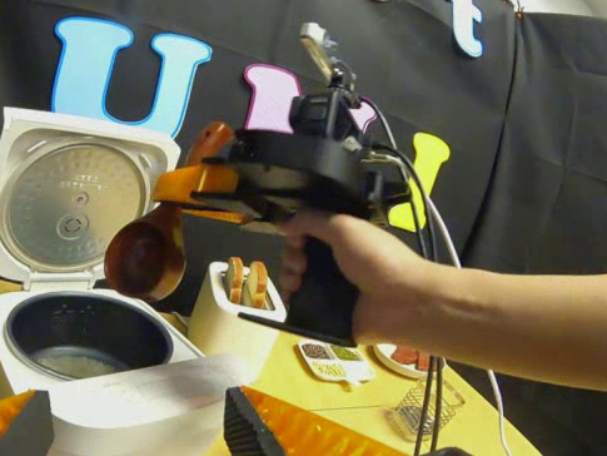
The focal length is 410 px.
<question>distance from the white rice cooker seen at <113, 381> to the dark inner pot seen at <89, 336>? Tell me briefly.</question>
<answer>roughly 22.6 centimetres</answer>
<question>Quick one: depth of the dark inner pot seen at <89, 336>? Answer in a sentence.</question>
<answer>It's roughly 48.4 centimetres from the lens.</answer>
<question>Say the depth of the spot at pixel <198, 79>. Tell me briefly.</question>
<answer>Close to 75.0 centimetres.</answer>
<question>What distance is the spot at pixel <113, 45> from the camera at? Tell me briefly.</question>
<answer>About 64.6 centimetres from the camera.</answer>
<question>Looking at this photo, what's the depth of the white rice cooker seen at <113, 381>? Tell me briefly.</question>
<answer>30.1 centimetres from the camera.</answer>
